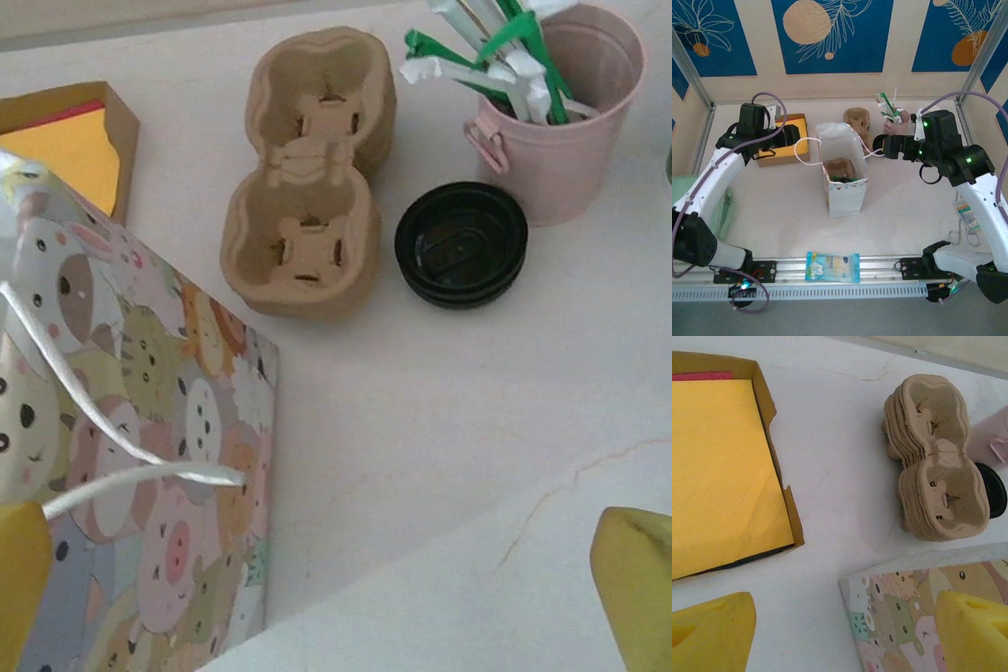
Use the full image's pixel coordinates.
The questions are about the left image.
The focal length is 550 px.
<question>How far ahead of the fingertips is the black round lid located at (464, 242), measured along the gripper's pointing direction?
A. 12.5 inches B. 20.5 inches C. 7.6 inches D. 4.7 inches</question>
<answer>A. 12.5 inches</answer>
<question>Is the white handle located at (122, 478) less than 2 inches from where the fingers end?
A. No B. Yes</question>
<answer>A. No</answer>
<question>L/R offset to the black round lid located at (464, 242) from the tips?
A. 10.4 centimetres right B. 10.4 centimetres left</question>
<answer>A. 10.4 centimetres right</answer>
